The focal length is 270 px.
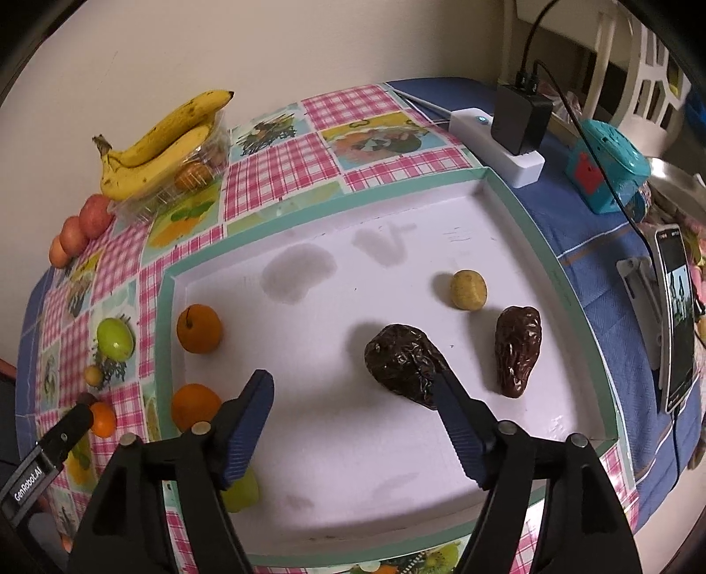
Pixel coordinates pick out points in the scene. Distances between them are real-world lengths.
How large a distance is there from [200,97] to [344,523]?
0.434m

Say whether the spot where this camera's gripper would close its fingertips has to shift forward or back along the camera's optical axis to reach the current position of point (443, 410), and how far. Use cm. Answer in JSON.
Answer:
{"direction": "back", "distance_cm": 3.5}

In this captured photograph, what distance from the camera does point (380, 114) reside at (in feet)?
0.963

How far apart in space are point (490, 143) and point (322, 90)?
0.291 meters

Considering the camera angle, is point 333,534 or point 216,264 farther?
point 216,264

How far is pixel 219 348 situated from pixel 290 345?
0.196 ft

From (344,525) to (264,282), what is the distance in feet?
0.604

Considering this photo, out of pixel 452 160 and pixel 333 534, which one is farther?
pixel 452 160

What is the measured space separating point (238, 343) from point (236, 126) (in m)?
0.371

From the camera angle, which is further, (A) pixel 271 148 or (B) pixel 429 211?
(A) pixel 271 148

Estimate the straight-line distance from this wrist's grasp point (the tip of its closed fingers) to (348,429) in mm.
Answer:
47

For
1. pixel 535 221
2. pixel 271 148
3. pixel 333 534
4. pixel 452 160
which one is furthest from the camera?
pixel 271 148

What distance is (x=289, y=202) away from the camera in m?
0.230

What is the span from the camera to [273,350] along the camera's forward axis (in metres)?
0.180

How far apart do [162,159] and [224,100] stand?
103 mm

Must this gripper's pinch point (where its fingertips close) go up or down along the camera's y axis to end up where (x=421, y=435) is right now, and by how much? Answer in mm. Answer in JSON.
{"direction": "down", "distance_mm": 42}

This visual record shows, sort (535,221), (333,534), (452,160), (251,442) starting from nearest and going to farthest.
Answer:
(251,442) < (333,534) < (535,221) < (452,160)

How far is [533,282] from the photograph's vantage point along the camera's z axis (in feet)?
0.553

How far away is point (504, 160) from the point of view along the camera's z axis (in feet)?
0.682

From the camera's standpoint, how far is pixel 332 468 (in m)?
0.144

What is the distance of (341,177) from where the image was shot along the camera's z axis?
232 mm

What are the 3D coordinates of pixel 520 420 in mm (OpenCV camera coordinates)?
(107, 74, 136)

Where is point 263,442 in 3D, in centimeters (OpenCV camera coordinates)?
(-5.8, 9.2, 15.6)

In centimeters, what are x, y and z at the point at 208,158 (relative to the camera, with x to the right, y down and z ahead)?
(-17.3, -17.4, 25.8)

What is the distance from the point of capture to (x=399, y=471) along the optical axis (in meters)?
0.138

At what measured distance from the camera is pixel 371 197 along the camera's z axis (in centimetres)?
19.5

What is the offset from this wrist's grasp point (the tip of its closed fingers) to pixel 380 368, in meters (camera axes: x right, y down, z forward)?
(0.014, -0.003, 0.009)
